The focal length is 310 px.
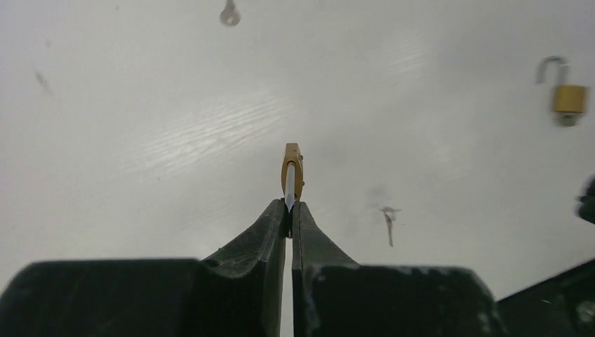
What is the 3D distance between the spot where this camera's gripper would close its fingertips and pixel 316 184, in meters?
0.195

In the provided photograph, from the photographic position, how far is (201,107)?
32.1 cm

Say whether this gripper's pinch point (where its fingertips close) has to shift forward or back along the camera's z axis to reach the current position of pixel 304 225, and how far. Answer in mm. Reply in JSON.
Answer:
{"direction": "back", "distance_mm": 43}

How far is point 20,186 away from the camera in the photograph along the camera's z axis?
0.307 meters

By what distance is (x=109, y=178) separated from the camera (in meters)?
0.317

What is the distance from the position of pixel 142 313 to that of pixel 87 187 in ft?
1.154

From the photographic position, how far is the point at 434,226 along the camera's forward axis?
1.201 ft

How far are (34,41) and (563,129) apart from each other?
1.967 feet

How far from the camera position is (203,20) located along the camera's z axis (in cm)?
31.3

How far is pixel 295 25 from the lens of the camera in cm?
32.4

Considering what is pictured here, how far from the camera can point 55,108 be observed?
304 mm

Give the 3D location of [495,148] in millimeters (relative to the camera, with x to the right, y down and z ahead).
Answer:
(236, -28, 366)

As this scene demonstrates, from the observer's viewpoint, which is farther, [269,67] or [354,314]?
[269,67]

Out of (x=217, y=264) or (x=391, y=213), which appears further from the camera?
(x=391, y=213)

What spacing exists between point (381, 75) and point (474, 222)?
0.700 feet

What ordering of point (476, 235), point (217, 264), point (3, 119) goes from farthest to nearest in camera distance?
1. point (476, 235)
2. point (3, 119)
3. point (217, 264)

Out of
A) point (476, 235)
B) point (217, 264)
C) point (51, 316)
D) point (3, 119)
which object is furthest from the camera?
point (476, 235)

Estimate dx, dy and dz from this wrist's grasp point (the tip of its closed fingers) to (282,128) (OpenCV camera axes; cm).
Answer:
(-1.6, -6.4, 18.4)

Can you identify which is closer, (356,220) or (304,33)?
(304,33)

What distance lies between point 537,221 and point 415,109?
21.9 cm

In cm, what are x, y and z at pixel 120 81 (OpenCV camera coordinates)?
(-18.6, -9.2, 30.9)

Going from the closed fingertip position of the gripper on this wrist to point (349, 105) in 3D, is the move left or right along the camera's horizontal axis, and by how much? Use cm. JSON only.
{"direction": "right", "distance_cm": 5.8}

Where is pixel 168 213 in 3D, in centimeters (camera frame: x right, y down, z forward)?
(-14.3, 4.5, 32.7)

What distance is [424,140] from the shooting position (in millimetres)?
354

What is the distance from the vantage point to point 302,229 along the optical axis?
0.332 feet

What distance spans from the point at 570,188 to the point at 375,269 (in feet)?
1.590

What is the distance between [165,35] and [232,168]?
0.501 feet
